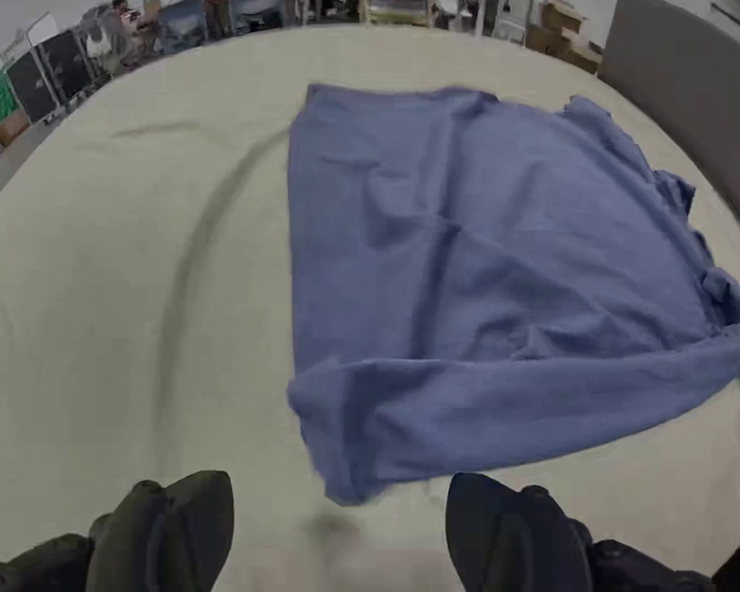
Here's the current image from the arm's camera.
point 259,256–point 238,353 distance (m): 0.082
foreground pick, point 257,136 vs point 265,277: point 265,277
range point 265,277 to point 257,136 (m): 0.223
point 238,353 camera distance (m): 0.193
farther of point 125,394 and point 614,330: point 614,330
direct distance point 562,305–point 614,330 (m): 0.053
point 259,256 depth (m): 0.237
